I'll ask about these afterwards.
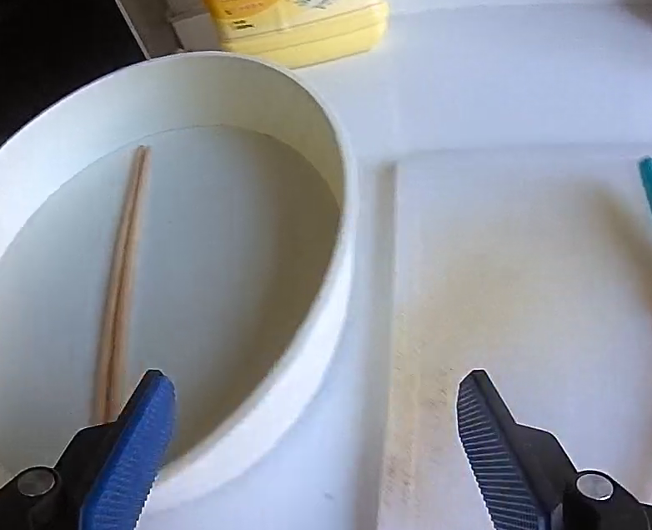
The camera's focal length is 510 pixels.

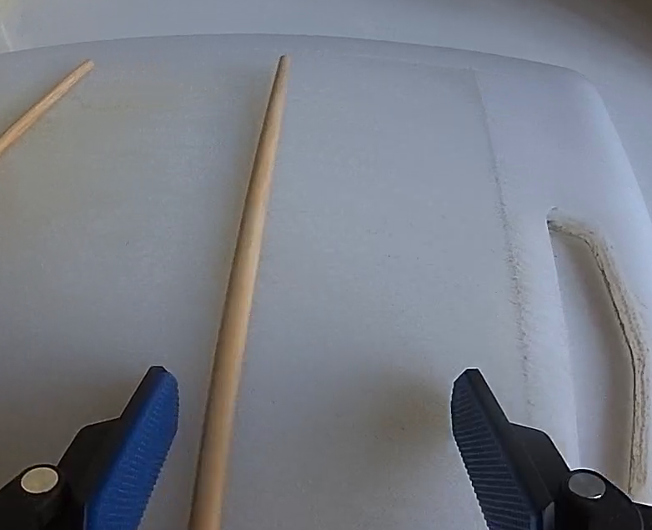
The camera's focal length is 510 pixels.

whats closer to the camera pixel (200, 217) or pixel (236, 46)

pixel (200, 217)

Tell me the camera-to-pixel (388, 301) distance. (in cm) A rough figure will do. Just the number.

14

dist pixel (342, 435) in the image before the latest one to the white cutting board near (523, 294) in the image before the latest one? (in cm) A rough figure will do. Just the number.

11

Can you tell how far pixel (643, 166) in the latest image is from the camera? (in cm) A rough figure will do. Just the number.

19

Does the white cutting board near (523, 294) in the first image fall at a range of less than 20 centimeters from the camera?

Nope.

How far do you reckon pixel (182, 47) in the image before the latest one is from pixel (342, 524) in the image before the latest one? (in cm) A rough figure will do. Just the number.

45

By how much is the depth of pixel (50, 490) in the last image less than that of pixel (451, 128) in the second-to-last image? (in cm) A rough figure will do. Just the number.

26

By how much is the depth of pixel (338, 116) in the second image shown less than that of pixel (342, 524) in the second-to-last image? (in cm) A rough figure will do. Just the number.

3

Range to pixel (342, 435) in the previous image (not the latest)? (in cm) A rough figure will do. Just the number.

23

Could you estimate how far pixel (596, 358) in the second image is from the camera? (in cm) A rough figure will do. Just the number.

14

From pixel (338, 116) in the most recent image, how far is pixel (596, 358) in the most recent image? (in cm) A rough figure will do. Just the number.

12

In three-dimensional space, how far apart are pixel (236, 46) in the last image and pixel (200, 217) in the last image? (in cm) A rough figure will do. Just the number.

9

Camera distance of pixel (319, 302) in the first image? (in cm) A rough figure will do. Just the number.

18

